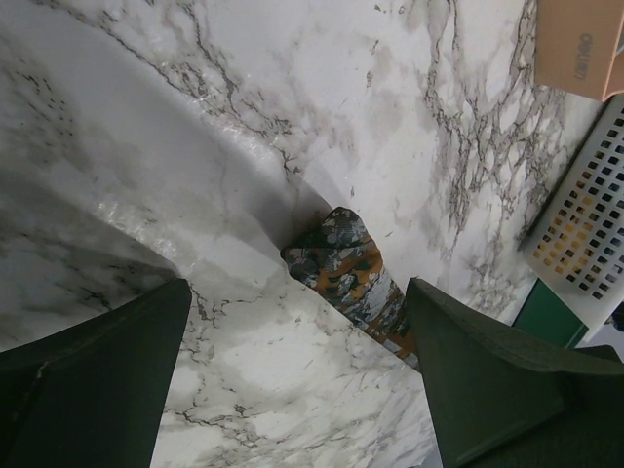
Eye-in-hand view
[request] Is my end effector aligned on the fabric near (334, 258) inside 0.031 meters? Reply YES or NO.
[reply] YES
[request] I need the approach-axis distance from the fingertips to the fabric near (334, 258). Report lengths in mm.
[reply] Roughly 10 millimeters.
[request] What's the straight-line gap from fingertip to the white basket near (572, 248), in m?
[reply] It measures 0.351 meters.
